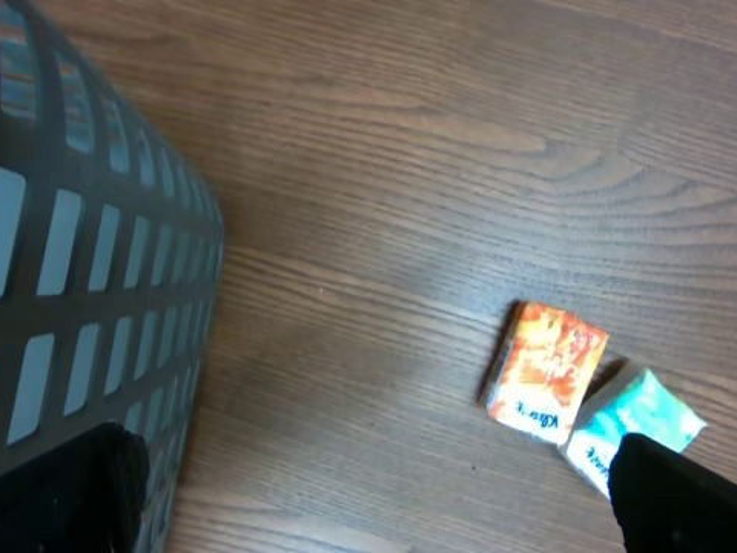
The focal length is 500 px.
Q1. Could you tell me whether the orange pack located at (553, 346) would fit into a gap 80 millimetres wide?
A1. yes

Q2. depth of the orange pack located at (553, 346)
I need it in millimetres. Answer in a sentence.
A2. From where the picture was taken, the orange pack located at (553, 346) is about 303 millimetres away.

